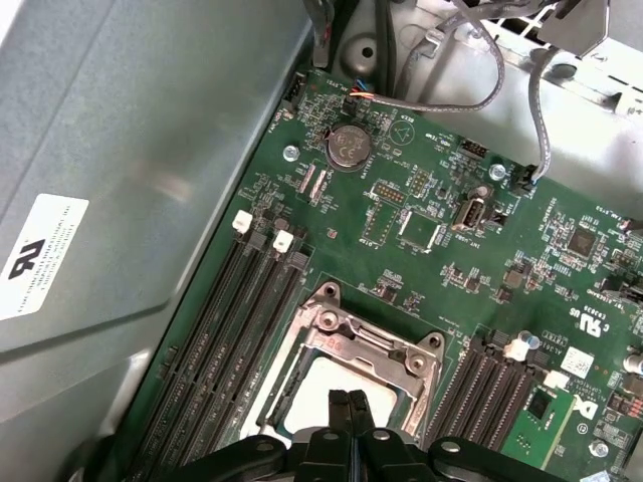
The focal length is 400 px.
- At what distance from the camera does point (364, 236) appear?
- about 19 centimetres
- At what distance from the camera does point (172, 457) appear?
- about 19 centimetres
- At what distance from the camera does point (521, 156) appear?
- about 21 centimetres
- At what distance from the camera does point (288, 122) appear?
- about 20 centimetres
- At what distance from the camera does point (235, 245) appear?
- about 19 centimetres
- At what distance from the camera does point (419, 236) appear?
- about 19 centimetres
